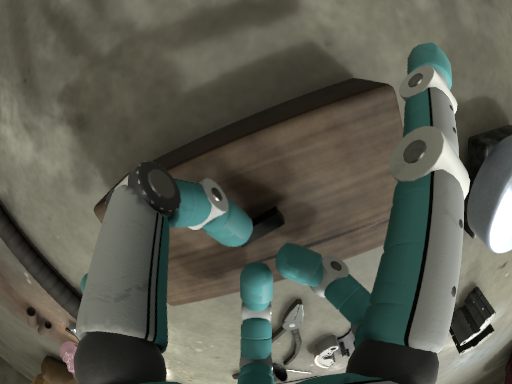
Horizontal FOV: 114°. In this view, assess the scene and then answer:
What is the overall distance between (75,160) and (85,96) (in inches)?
2.41

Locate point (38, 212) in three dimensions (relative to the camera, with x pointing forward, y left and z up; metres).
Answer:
(0.222, 0.251, -0.024)

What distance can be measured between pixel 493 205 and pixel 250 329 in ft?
0.68

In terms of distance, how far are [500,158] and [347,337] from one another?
0.30 m

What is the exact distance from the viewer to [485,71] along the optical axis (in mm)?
149

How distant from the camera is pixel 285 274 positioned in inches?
4.86

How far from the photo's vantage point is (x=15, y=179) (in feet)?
0.67

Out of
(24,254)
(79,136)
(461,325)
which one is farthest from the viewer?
(461,325)

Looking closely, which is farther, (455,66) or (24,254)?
(24,254)

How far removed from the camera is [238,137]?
0.13 meters

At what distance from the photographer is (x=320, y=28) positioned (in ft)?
0.49

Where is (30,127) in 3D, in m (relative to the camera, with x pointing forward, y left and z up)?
(0.177, 0.219, 0.063)

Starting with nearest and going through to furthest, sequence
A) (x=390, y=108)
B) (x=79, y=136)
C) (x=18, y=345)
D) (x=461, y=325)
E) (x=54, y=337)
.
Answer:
(x=390, y=108) → (x=79, y=136) → (x=461, y=325) → (x=54, y=337) → (x=18, y=345)

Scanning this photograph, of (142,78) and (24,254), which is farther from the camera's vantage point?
(24,254)

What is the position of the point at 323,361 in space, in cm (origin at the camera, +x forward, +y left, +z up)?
(31.8, -10.1, -25.3)

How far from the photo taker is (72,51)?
0.491 ft

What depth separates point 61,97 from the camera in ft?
0.55

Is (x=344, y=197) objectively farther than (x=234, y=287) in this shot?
No

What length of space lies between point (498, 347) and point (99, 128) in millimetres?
1159

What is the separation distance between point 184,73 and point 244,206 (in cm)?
10.4

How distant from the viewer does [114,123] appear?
180 mm

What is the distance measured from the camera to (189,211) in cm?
8.4

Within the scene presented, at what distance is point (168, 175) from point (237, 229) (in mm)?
43
